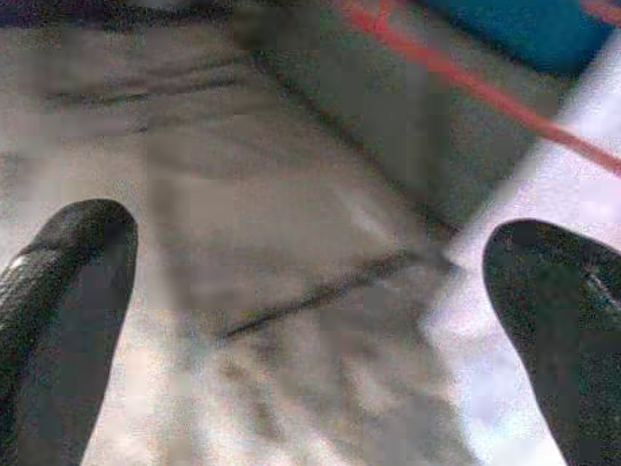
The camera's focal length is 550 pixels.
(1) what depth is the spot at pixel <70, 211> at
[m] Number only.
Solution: 0.091
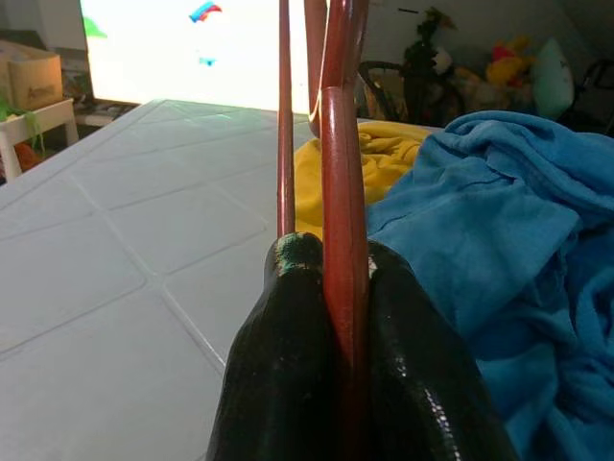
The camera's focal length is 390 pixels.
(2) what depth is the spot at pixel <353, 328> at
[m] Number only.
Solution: 0.065
